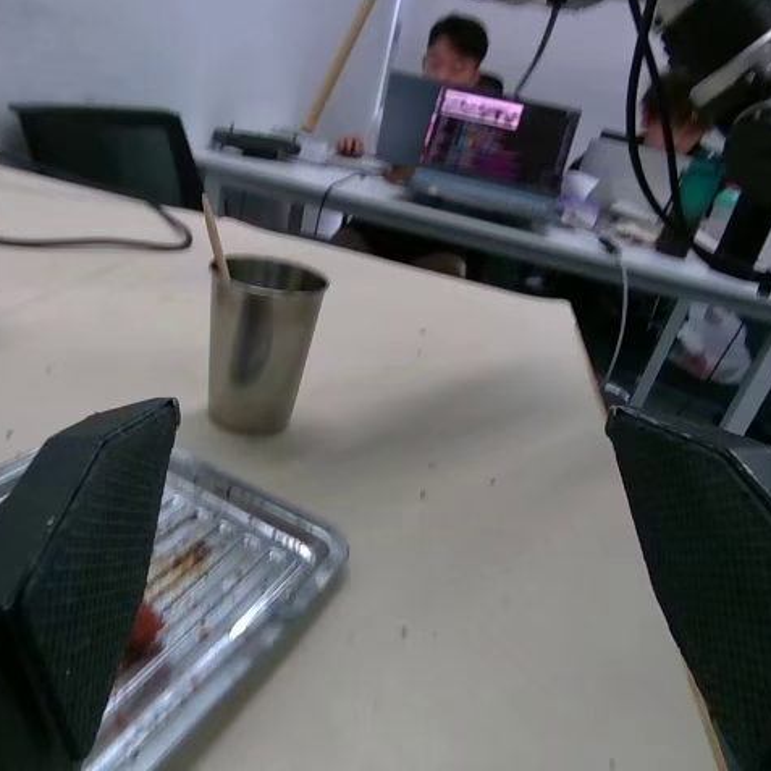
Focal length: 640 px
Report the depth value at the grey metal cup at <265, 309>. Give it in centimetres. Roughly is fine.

The grey metal cup at <265, 309> sits 32 cm from the camera.

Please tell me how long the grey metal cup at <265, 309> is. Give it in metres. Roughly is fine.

In the real world, the longest dimension of the grey metal cup at <265, 309> is about 0.10 m.

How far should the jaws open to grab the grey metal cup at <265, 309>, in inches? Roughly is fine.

The breadth of the grey metal cup at <265, 309> is about 2 in.

